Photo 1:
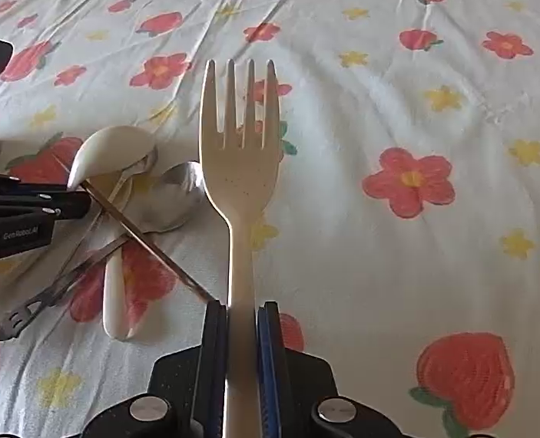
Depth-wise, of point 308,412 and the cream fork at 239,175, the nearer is point 308,412.
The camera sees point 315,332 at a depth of 22.9 centimeters.
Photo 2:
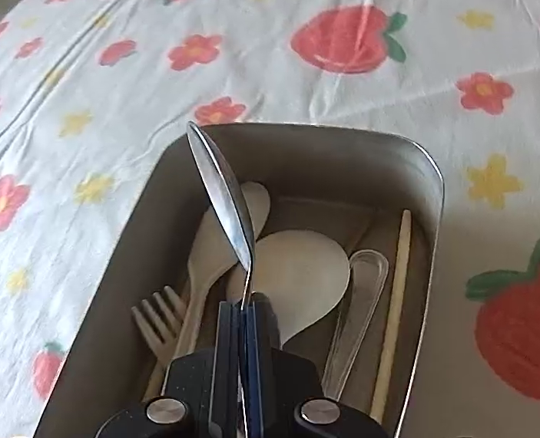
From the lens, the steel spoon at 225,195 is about 14.4 centimeters away.
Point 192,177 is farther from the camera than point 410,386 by 5.0 centimeters.
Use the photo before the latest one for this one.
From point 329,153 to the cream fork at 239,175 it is 15.1 centimeters.
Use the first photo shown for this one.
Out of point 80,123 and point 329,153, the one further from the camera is point 80,123.
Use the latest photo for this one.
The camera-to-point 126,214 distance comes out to 26.7 centimeters.
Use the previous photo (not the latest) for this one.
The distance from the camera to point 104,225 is 29.4 centimeters.
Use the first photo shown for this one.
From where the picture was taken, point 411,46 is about 36.5 centimeters away.
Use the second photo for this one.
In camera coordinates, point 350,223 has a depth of 22.7 centimeters.
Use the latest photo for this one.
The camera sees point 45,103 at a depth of 35.7 centimeters.
